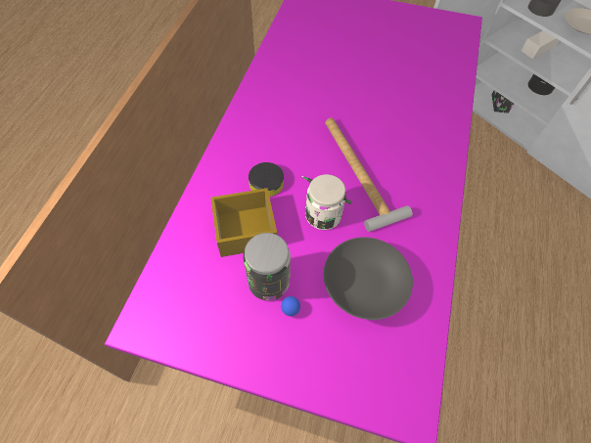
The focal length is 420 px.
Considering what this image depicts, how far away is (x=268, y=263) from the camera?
763 millimetres

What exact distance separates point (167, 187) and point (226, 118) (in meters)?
0.32

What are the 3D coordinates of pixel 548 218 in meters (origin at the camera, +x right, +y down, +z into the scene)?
(1.054, -0.012, 1.769)

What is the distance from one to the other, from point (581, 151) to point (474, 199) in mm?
458

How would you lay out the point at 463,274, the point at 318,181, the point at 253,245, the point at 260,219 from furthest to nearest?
the point at 463,274 > the point at 260,219 > the point at 318,181 > the point at 253,245

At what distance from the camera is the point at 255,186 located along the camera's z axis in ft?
3.23

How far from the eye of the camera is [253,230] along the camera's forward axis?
96.1cm

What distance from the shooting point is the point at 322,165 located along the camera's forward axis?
1064mm

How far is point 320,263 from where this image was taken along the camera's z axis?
92.6cm

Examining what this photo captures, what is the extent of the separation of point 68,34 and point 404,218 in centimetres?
226.0

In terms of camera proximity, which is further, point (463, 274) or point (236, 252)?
point (463, 274)

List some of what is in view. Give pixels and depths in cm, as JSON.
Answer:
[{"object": "ball", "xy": [291, 306], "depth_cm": 83.4}, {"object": "can", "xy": [266, 178], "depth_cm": 99.6}, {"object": "jar", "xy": [267, 266], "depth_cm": 76.0}, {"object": "hammer", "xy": [367, 184], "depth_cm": 100.8}]

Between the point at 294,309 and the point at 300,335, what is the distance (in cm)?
5.7

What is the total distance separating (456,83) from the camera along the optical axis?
48.32 inches

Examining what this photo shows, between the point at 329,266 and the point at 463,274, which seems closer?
the point at 329,266

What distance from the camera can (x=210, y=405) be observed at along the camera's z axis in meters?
1.37

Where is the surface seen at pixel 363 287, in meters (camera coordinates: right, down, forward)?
(0.144, 0.141, 0.895)

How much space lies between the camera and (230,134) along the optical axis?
111.0 centimetres
